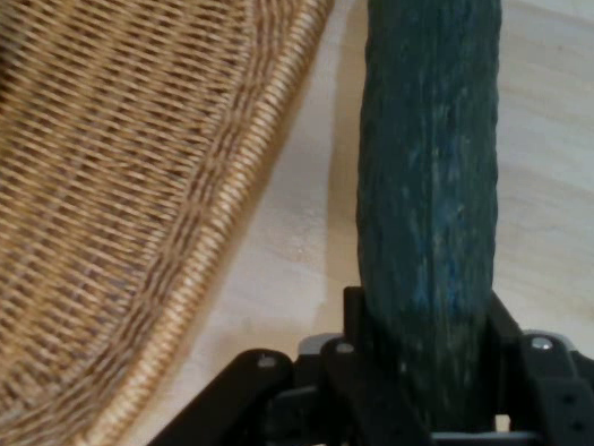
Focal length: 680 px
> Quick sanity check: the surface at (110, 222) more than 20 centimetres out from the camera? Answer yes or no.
Yes.
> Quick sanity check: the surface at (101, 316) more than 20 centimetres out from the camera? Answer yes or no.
Yes.
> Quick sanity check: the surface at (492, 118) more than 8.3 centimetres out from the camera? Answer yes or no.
Yes.
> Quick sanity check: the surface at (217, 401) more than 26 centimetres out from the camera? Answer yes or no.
No.
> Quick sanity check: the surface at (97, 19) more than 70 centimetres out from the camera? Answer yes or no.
No.
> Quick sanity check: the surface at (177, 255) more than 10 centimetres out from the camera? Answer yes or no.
Yes.
